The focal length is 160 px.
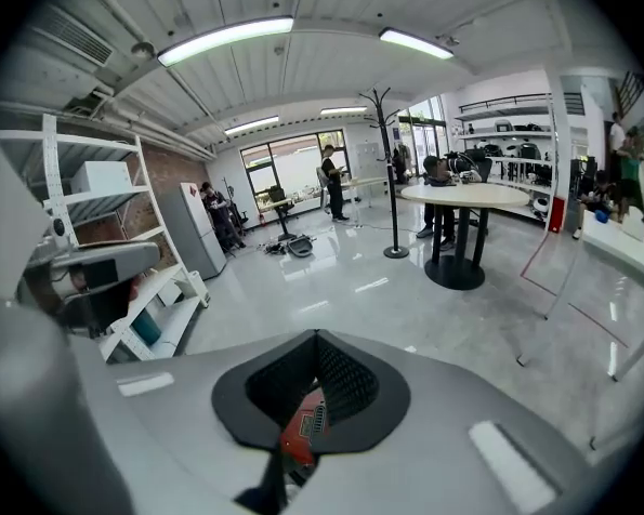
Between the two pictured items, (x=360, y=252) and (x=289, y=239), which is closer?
(x=360, y=252)

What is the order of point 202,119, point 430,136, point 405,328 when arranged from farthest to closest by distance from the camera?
1. point 430,136
2. point 202,119
3. point 405,328

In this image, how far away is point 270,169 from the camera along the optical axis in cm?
432.7

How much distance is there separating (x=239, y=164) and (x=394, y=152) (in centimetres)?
457.8

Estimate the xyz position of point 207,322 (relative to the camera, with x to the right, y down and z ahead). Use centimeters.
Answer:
(-112.1, 65.0, 134.9)

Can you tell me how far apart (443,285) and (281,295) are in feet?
4.641

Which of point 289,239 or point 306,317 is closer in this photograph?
point 306,317

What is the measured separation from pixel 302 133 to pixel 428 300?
5146 millimetres

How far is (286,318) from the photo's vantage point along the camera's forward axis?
1.253 m

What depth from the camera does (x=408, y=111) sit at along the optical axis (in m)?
3.564

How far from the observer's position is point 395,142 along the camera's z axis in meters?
4.066

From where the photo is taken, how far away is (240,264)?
247.6 cm

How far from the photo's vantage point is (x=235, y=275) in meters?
2.162

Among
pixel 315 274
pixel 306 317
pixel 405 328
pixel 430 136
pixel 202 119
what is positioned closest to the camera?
pixel 405 328

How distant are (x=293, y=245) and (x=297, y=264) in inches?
17.80

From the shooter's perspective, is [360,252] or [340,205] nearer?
[360,252]

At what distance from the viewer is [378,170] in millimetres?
4536

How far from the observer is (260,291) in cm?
167.6

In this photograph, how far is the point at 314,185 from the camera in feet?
16.159

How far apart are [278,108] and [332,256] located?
336.6 cm

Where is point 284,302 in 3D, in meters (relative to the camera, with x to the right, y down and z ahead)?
(-0.342, 0.409, 1.435)

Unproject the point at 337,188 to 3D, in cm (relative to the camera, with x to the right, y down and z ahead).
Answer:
(29.7, -133.2, 301.5)

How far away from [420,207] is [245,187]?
15.103 feet
